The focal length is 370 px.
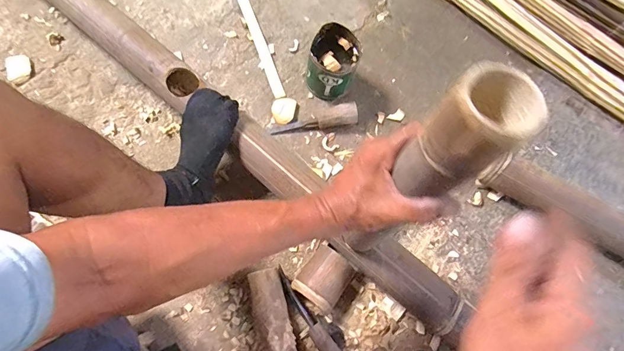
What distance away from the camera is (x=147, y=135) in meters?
0.726

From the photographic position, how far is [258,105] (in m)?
0.756

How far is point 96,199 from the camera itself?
403 millimetres

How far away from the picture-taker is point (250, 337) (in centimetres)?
62.8

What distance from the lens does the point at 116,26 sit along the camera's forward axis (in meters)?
0.667

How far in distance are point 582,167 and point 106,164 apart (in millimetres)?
852

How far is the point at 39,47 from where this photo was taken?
76.9 centimetres

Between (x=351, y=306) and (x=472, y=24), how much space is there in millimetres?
670

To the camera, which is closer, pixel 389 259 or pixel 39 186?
pixel 39 186

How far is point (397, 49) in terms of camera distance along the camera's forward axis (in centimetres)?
81.1

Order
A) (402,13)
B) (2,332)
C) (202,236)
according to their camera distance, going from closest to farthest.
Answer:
1. (2,332)
2. (202,236)
3. (402,13)

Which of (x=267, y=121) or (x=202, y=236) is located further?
(x=267, y=121)

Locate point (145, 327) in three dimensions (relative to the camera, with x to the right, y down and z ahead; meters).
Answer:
(-0.279, 0.254, 0.613)

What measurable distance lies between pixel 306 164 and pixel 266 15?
1.189ft

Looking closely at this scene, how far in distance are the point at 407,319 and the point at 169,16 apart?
792 millimetres

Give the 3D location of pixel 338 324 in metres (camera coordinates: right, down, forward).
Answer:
(0.046, 0.261, 0.645)

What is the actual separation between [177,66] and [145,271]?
457 mm

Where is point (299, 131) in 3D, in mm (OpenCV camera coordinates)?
(-25, -89, 747)

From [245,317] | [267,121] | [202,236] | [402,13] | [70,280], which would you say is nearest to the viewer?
[70,280]

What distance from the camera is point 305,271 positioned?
25.46 inches

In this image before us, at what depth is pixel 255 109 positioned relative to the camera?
0.754m

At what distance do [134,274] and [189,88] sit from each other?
0.461m

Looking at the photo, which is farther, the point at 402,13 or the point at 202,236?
the point at 402,13
